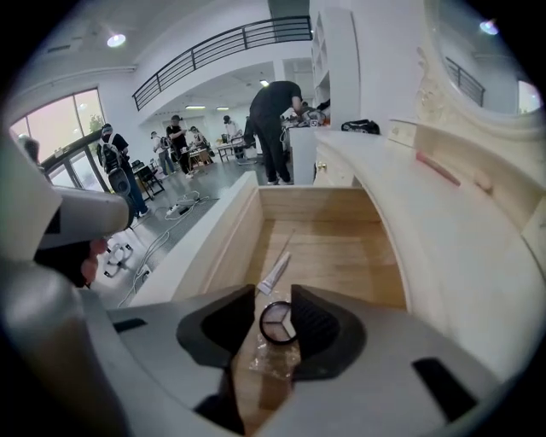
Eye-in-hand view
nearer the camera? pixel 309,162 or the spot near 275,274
spot near 275,274

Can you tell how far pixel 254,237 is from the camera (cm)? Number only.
21.9

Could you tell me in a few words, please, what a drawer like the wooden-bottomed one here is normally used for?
Storing small items

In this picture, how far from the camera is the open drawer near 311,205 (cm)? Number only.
22.8

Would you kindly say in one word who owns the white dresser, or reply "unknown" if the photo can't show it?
Unknown

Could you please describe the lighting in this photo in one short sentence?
The room is brightly lit, with ceiling lights and daylight from the windows.

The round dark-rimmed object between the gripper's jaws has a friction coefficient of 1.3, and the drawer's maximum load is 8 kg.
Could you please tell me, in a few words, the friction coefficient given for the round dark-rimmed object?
It is 1.3

